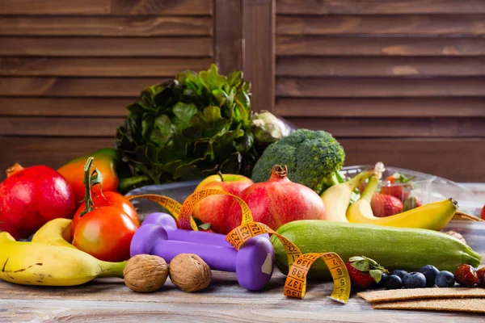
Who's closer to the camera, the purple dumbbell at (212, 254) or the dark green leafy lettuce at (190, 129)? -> It looks like the purple dumbbell is nearer.
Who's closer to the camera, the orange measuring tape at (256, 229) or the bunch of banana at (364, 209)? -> It looks like the orange measuring tape is nearer.
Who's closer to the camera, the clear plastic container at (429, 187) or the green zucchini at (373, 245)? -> It looks like the green zucchini is nearer.
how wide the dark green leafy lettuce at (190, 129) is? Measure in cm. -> The dark green leafy lettuce at (190, 129): about 19.0cm.
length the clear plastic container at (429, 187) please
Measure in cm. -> Maybe 19.7cm.
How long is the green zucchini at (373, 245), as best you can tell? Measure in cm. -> Best guess, 20.0cm.
